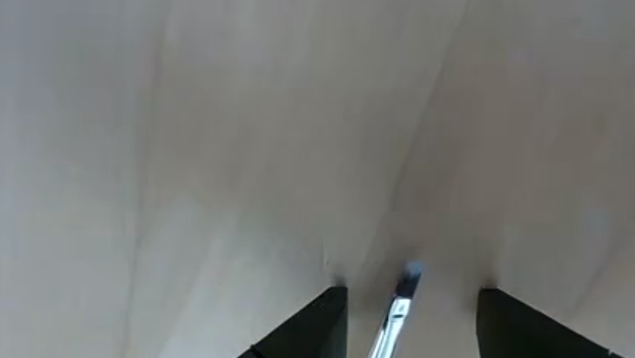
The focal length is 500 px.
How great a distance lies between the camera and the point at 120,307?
11.6cm

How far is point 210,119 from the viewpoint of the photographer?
95 mm

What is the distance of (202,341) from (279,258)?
3.1 centimetres

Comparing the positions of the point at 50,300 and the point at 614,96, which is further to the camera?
the point at 50,300

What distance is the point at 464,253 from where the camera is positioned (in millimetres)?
100

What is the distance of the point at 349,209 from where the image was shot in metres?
0.099

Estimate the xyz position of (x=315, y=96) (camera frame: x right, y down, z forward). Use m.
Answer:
(0.000, -0.015, 0.091)

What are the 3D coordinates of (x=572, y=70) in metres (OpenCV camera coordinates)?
(0.044, -0.019, 0.084)

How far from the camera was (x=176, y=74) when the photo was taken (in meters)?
0.093

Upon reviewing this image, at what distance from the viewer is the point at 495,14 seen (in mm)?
82

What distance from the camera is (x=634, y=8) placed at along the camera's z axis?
79 mm

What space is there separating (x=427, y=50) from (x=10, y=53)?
0.240ft

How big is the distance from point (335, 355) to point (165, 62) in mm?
59

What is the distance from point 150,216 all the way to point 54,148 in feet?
0.070

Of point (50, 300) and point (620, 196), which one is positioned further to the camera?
point (50, 300)

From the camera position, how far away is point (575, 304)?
10.2 centimetres

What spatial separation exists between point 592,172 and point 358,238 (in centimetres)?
4.7

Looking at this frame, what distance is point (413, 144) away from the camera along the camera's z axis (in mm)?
92

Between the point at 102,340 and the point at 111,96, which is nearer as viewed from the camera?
the point at 111,96

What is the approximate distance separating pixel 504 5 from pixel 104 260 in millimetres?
94

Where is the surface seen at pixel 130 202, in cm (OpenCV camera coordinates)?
(-3.7, 0.5, 10.4)
